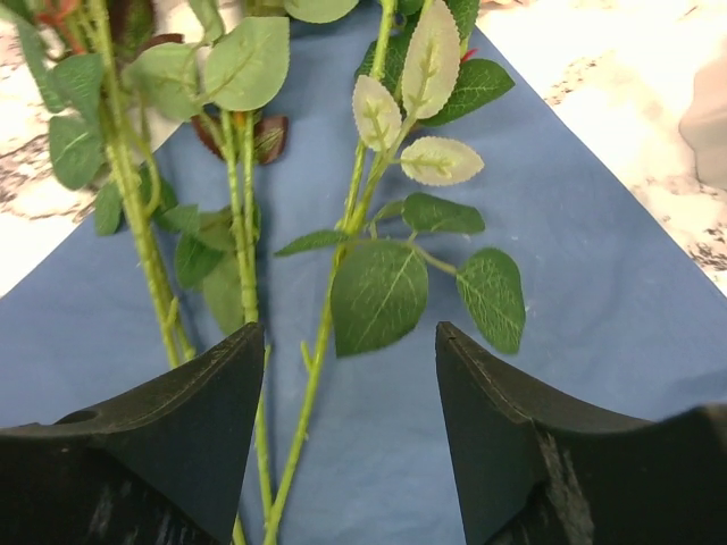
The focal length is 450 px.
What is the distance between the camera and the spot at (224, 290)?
Its depth is about 201 millimetres.
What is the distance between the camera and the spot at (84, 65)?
Its depth is about 170 millimetres.
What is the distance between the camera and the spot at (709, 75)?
Its depth is about 198 millimetres.
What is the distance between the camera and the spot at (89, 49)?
Its depth is about 178 millimetres.
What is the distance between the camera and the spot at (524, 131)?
Its depth is about 206 millimetres.
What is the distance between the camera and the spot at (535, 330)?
Its depth is about 217 millimetres.
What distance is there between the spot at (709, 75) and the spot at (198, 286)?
250 millimetres or so.
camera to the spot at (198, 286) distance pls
That's 206 millimetres.
